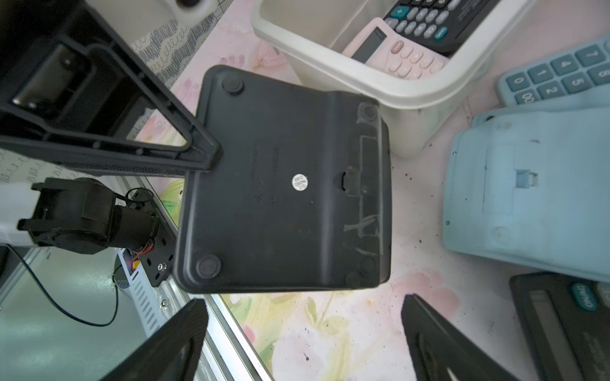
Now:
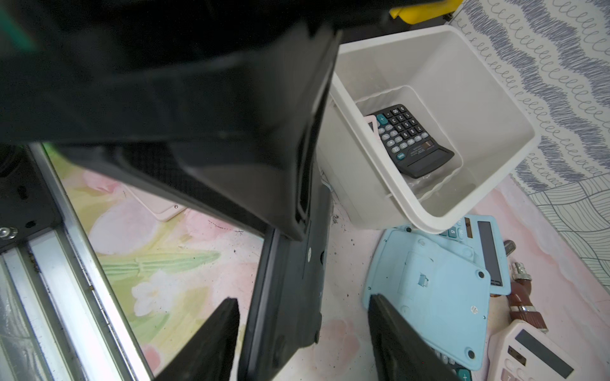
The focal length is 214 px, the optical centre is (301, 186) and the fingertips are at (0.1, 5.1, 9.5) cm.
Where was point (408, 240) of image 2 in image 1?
[484, 134]
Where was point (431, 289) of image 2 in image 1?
[545, 185]
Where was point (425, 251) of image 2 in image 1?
[517, 134]
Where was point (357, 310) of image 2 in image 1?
[440, 256]
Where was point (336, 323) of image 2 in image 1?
[415, 277]
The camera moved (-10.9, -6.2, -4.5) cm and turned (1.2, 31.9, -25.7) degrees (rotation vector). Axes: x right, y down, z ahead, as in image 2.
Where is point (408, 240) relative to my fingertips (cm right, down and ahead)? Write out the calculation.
Match in image 1: (484, 134)
Lens distortion: small
Corrected for the turn = (484, 134) rotated by (-1.2, -31.9, 25.7) degrees = (338, 192)
Shift in x = 338 − 408 = -70 px
Pixels from centre = 338 − 301 = 37 px
Depth = (focal length × move right − pixels from centre × move ahead) / shift = (214 × (-10.9) − 37 × (-4.5)) / (-70) = (-2332.6 − (-166.5)) / (-70) = -2166.1 / (-70) = 30.9 cm
Right of the camera ≈ 15.5 cm
Down from the camera ≈ 7.4 cm
Offset = (right, down, depth) − fingertips = (15.5, 7.4, 30.9) − (0.1, 5.1, 9.5) = (15.4, 2.3, 21.4) cm
Between the fingers? no
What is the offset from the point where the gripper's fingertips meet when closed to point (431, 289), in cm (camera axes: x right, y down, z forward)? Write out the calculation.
Match in image 1: (545, 185)
Lens distortion: small
Corrected for the turn = (545, 185) rotated by (-1.2, -31.9, 25.7) degrees = (353, 242)
Shift in x = 353 − 431 = -78 px
Pixels from centre = 353 − 301 = 52 px
Depth = (focal length × move right − pixels from centre × move ahead) / shift = (214 × (-10.9) − 52 × (-4.5)) / (-78) = (-2332.6 − (-234)) / (-78) = -2098.6 / (-78) = 26.9 cm
Right of the camera ≈ 16.4 cm
Down from the camera ≈ 12.1 cm
Offset = (right, down, depth) − fingertips = (16.4, 12.1, 26.9) − (0.1, 5.1, 9.5) = (16.3, 7.0, 17.4) cm
Between the fingers? no
